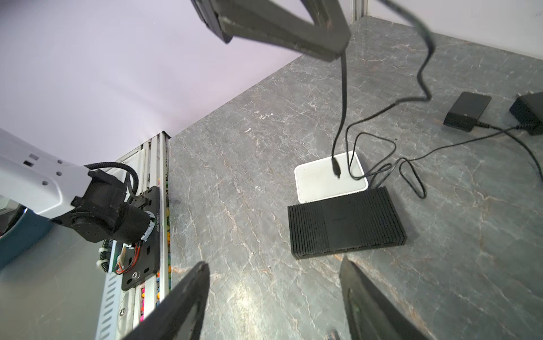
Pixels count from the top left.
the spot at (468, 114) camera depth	27.5 centimetres
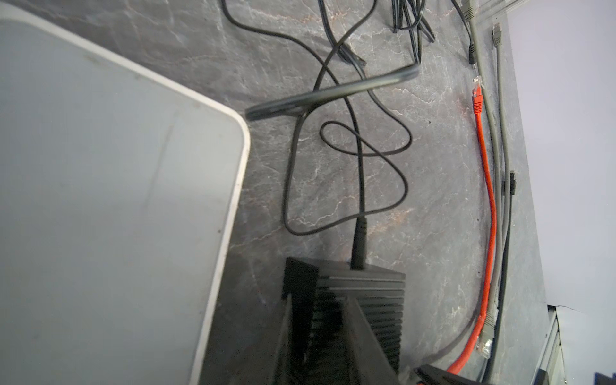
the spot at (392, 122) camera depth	18.2 centimetres
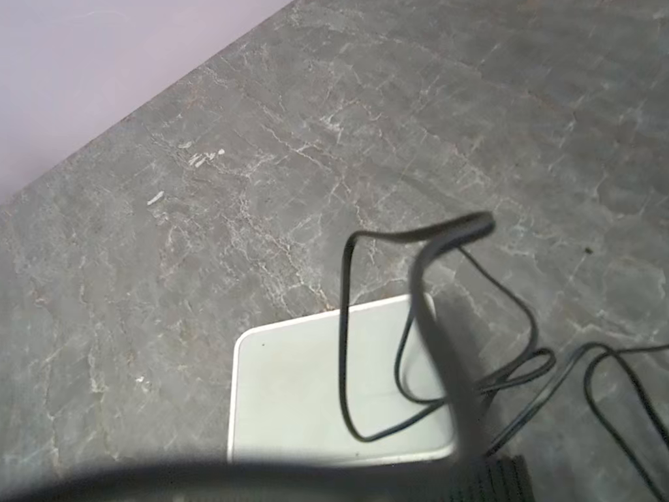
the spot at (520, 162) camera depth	26.9 centimetres
